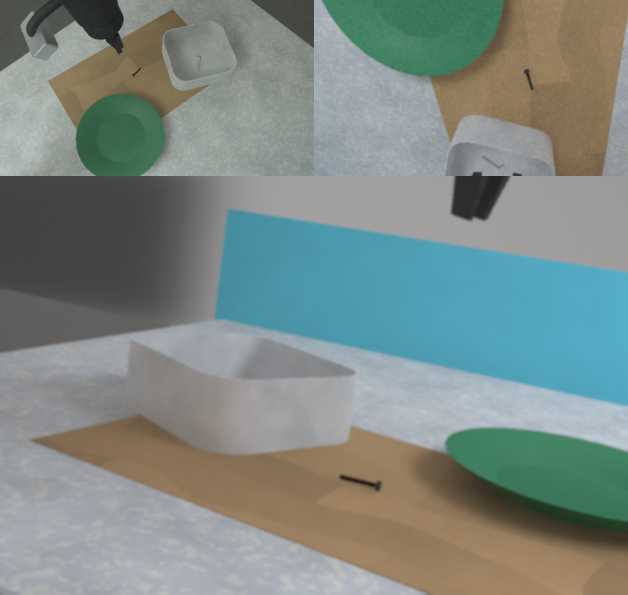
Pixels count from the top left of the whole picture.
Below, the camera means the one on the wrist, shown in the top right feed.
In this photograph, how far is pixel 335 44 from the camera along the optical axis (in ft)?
1.116

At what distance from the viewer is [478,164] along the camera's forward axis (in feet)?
1.297

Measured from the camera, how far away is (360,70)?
353mm

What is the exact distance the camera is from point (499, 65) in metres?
0.297

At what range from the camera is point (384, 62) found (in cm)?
30.7

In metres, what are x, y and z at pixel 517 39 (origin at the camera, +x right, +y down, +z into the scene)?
(0.059, -0.060, 0.274)

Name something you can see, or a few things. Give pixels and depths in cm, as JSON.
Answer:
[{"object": "hex key", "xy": [493, 163], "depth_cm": 38.3}, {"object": "bolt", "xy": [529, 78], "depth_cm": 29.0}]

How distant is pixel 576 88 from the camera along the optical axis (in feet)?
0.938

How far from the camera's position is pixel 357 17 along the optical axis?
0.296 m

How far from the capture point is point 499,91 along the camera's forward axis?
316 mm
